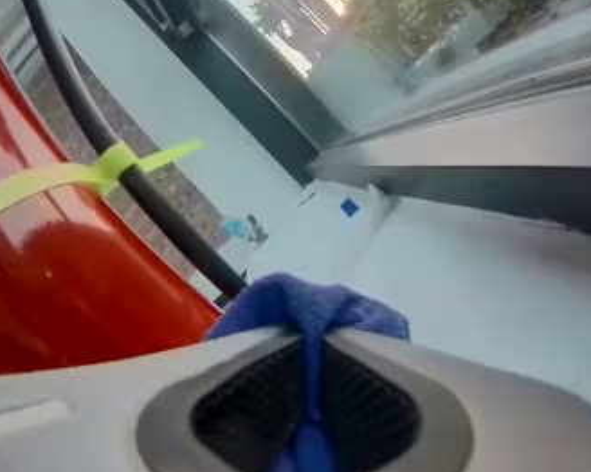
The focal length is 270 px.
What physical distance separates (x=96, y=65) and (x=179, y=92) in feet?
1.153

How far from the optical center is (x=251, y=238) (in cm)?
74.5

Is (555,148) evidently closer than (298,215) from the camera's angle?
Yes

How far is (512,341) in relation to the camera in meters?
0.112

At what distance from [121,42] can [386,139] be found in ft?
3.173

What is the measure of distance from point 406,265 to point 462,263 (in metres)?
0.056

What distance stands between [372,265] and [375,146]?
18.7cm

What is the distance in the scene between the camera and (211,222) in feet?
6.487

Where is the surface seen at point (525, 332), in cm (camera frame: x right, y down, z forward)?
(11.2, 5.2, 10.8)

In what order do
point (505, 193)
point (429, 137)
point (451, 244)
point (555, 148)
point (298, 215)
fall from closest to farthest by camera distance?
point (555, 148), point (505, 193), point (451, 244), point (429, 137), point (298, 215)

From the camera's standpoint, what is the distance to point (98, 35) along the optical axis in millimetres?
686

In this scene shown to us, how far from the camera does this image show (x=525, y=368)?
0.098 m

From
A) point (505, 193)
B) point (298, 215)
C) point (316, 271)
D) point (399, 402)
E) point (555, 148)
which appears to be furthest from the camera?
point (298, 215)

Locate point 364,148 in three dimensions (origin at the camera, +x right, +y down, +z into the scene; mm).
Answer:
(109, -137, 402)

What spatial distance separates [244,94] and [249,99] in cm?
2.5

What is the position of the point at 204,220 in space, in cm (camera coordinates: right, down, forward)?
(-67.5, -10.3, 197.1)

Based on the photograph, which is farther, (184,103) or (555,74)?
(184,103)

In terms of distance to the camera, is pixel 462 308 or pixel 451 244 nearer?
pixel 462 308

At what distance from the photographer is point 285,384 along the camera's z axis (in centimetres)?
9.7

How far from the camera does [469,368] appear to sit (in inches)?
2.69

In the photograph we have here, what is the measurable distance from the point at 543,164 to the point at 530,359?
0.093 meters

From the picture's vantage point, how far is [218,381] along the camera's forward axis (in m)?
0.071

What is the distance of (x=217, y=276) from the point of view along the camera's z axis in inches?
5.73
